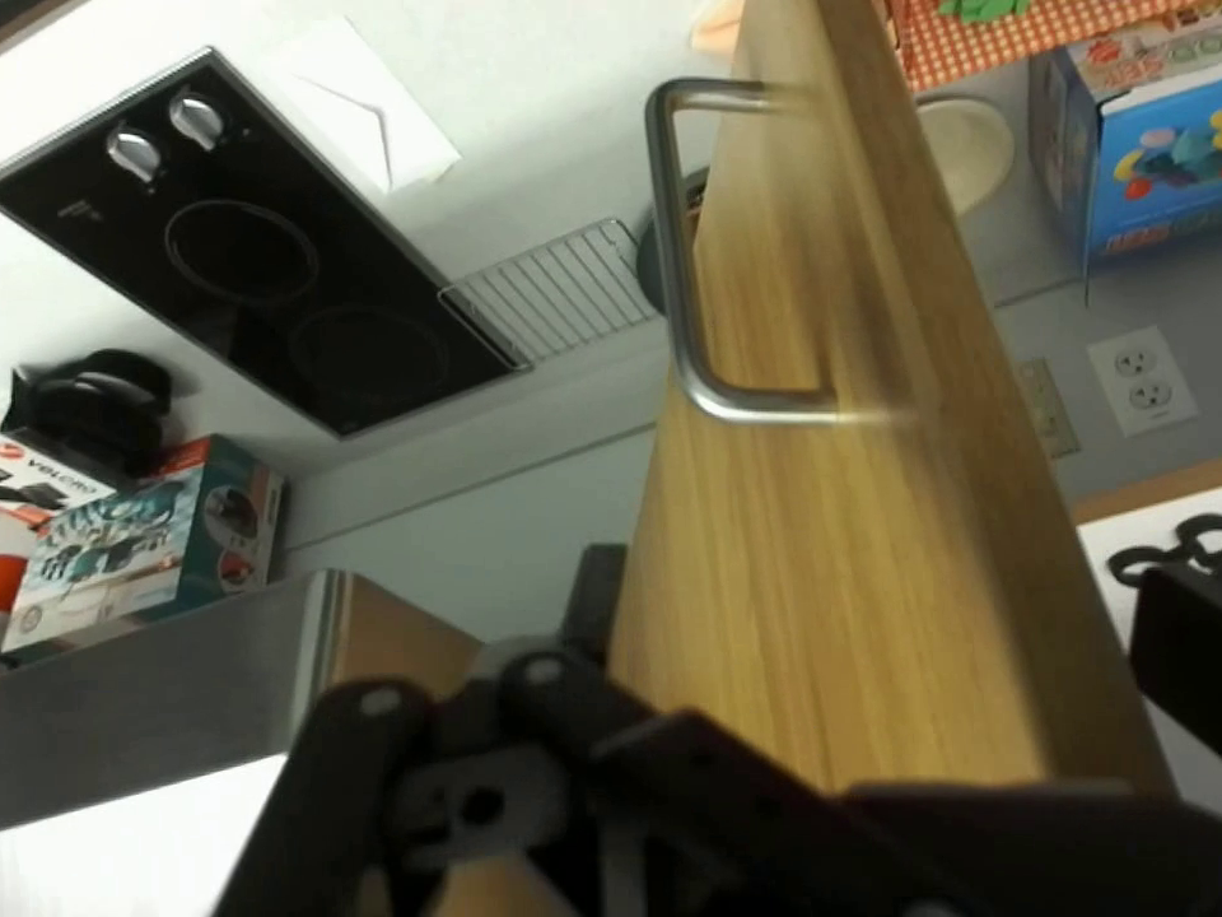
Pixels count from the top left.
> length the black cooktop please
470 mm.
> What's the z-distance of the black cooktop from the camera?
892 mm.
